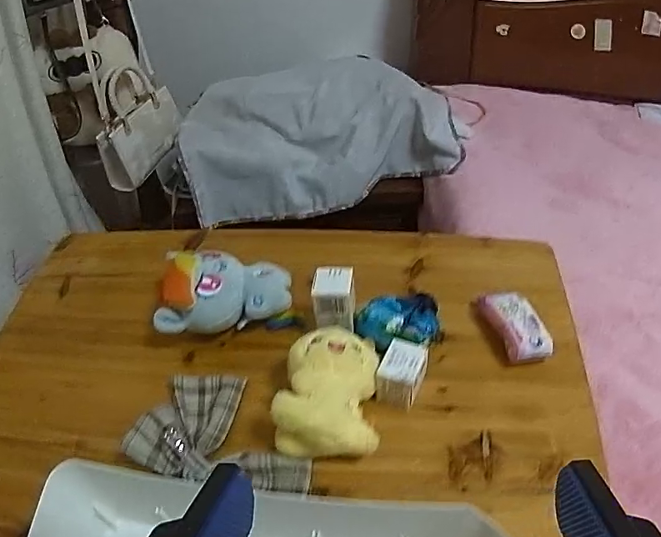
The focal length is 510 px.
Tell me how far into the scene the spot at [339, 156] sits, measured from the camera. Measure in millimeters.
944
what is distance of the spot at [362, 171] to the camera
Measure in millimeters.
945
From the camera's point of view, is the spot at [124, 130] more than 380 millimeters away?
Yes
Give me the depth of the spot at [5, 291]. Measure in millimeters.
664
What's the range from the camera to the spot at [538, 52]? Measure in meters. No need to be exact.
1.08
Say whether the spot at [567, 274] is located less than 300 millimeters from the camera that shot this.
No
